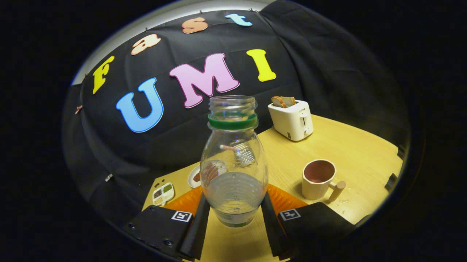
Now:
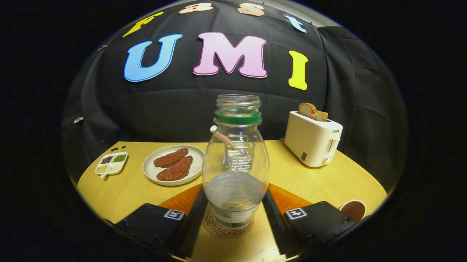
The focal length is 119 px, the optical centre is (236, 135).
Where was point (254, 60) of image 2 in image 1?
[224, 76]
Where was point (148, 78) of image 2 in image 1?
[154, 125]
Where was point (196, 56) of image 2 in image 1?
[179, 93]
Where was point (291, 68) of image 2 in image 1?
[256, 66]
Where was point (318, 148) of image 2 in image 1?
[294, 127]
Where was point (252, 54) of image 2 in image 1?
[219, 71]
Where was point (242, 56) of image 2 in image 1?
[213, 77]
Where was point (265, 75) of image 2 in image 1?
[237, 84]
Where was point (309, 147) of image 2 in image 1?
[289, 127]
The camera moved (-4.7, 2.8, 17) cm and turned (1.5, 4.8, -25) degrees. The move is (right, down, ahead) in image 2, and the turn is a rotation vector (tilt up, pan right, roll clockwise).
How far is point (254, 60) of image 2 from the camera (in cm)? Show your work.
Same point in image 1: (224, 76)
Lens distortion: too large to triangulate
Depth ≈ 46.7 cm
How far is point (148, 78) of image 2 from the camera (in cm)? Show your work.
Same point in image 1: (154, 125)
Lens distortion: too large to triangulate
Depth ≈ 36.0 cm
